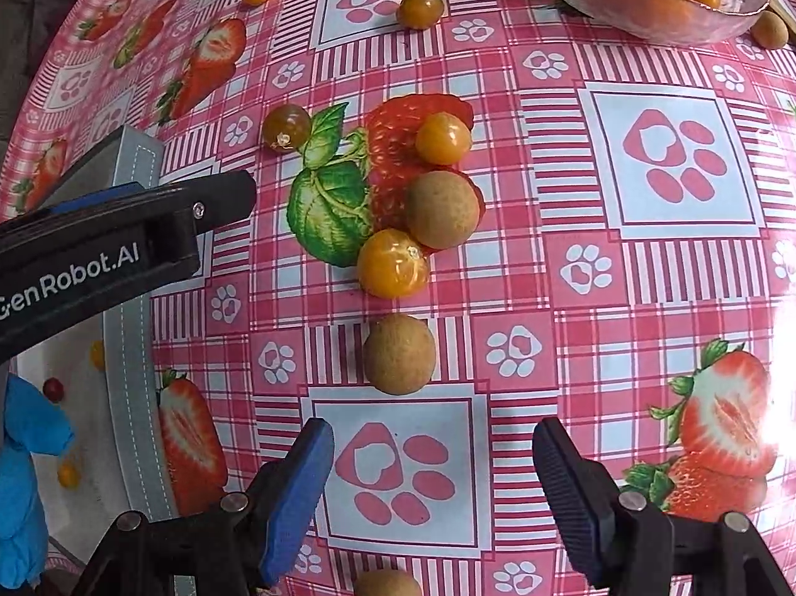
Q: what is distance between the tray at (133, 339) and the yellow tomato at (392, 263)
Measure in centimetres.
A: Looks like 15.1 cm.
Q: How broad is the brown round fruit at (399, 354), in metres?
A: 0.025 m
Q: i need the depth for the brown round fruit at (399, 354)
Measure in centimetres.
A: The depth is 12.4 cm.
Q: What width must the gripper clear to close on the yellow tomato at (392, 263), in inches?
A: I'd put it at 1.0 in.
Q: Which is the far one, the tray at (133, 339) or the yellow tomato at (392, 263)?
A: Looks like the tray.
